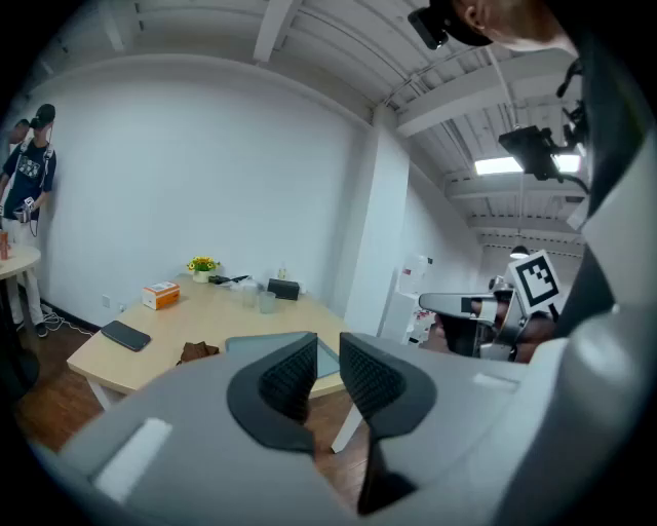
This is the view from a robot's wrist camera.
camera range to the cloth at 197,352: 0.299 metres
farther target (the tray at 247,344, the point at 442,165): The point at 442,165
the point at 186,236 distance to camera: 0.864 metres
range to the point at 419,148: 1.895 metres
